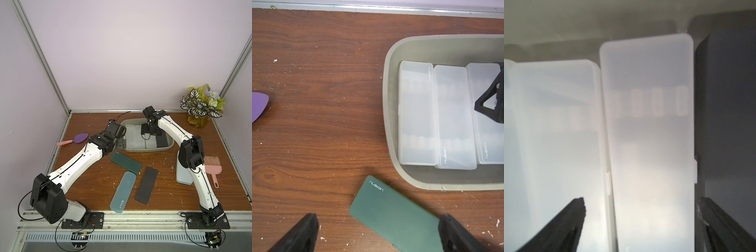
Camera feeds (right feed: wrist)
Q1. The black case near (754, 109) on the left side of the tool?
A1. no

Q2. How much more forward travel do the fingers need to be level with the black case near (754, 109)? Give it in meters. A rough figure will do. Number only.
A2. 0.04

